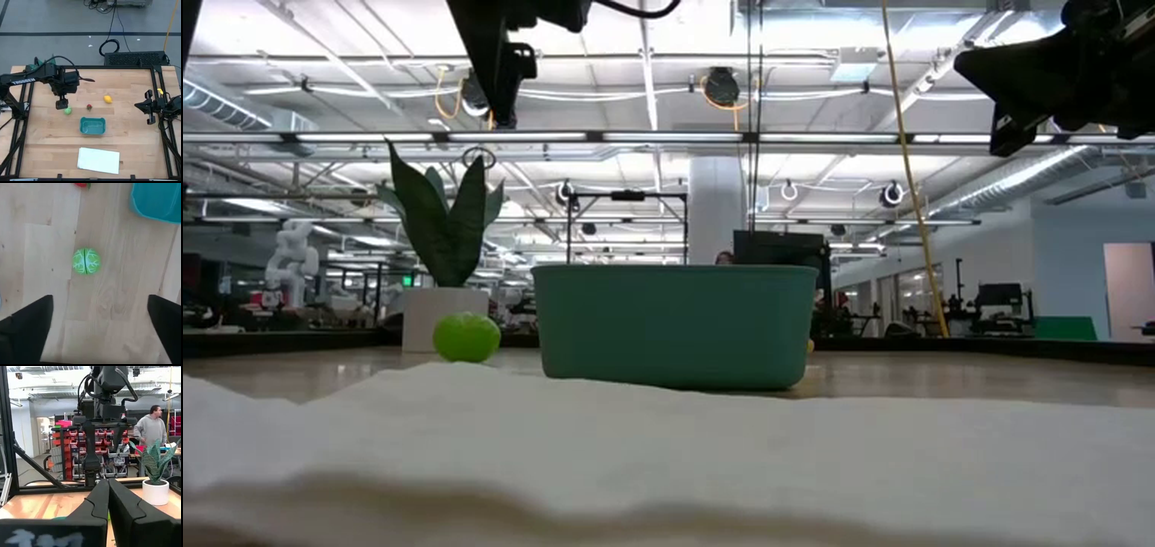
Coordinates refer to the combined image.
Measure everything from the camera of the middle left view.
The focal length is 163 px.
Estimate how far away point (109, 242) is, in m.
0.31
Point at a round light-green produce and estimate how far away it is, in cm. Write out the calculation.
Location: (86, 261)
Endpoints: (73, 261), (100, 261)
Apparent span = 100 - 73 = 27 px
Actual span ~ 4.7 cm
Distance = focal length * actual span / apparent span = 163 * 4.7 / 27 = 28.4 cm
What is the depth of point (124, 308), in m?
0.35
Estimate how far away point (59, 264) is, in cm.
31.5
